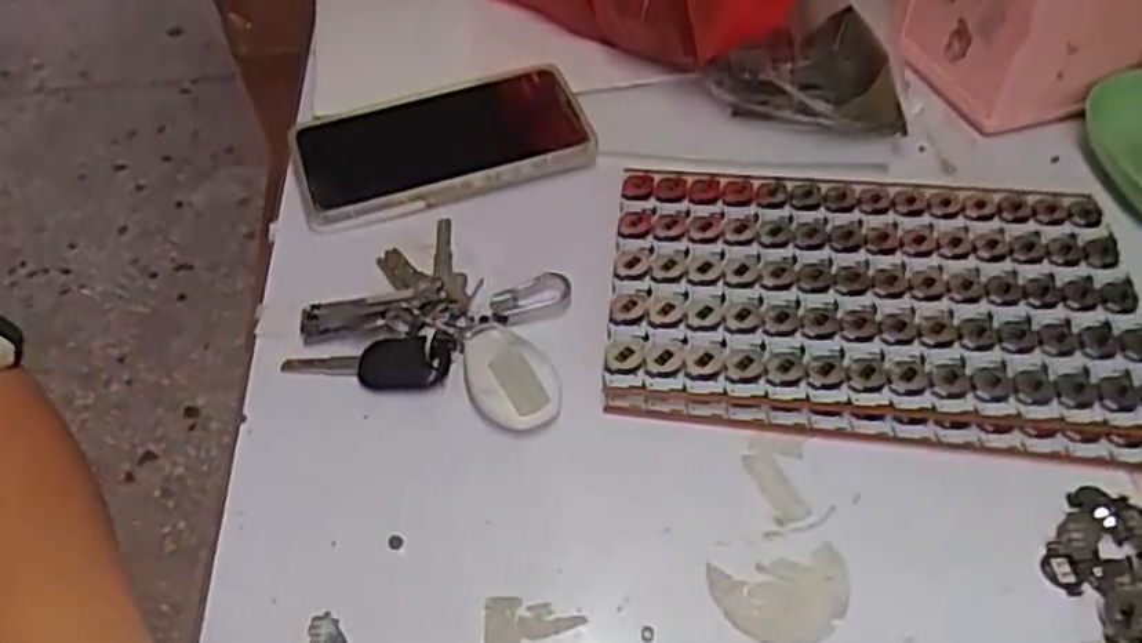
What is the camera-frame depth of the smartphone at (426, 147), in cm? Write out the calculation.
Edge pixels: (297, 182), (585, 112)
Physical size across the view ≈ 17.3 cm
Size in the image = √((585 - 297)² + (182 - 112)²) = 296 px
Focal length ≈ 890 px
Distance from the camera = focal length · physical size / size in the image = 890 · 17.3 / 296 = 52.0 cm
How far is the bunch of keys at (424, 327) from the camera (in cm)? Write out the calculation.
Edge pixels: (300, 314), (559, 381)
Physical size across the view ≈ 13.1 cm
Size in the image = √((559 - 300)² + (381 - 314)²) = 268 px
Distance from the camera = focal length · physical size / size in the image = 890 · 13.1 / 268 = 43.5 cm
